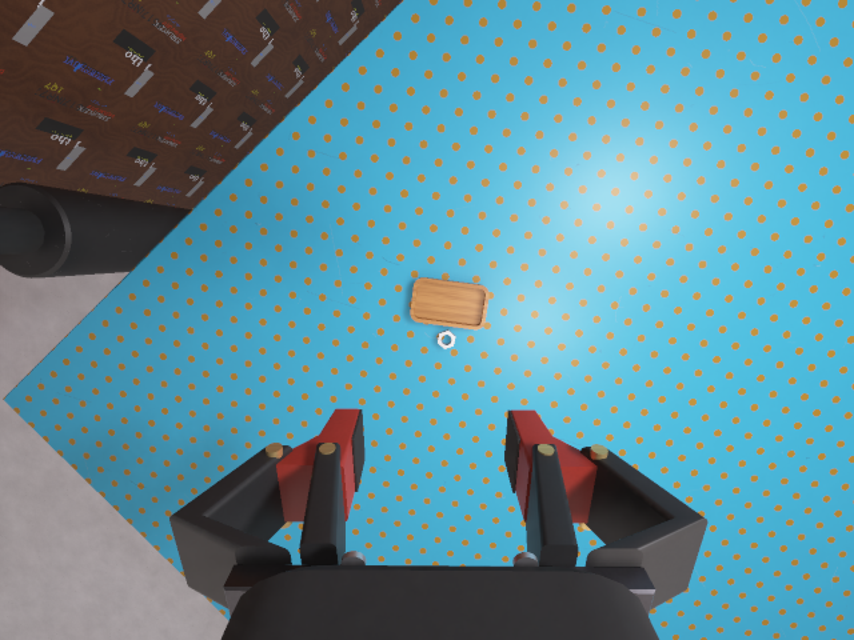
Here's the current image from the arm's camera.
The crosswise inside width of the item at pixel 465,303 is 36 millimetres.
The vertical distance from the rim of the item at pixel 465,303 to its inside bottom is 8 millimetres.
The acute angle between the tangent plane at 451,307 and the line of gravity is 90°.
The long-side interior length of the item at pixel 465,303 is 65 millimetres.
